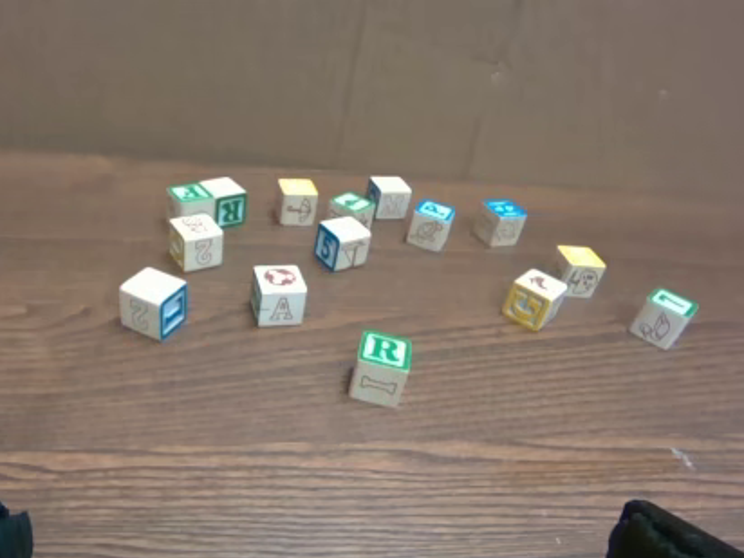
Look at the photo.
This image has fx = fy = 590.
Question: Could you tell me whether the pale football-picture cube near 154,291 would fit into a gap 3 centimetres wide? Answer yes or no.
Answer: no

